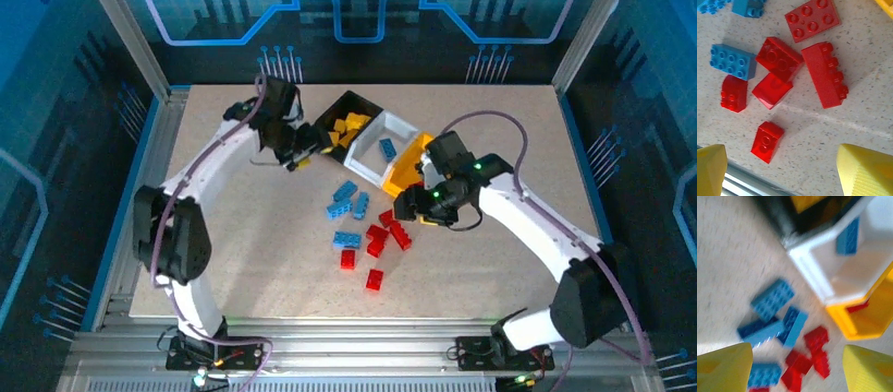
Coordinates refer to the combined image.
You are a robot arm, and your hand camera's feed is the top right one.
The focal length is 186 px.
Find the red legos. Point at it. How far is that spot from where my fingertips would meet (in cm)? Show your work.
Where the fingertips would meet: at (781, 153), depth ≈ 9.3 cm
Red legos: at (780, 59), depth ≈ 20.5 cm
Ahead = object depth - fingertip depth = 20.5 - 9.3 = 11.2 cm
Right of the fingertips ≈ 0.1 cm
Down from the fingertips ≈ -6.3 cm
Distance = sqrt(ahead^2 + right^2 + down^2) = sqrt(11.2^2 + 0.1^2 + (-6.3)^2) = 12.9 cm
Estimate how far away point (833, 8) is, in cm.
17.0
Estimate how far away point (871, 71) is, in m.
0.186
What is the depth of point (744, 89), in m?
0.258
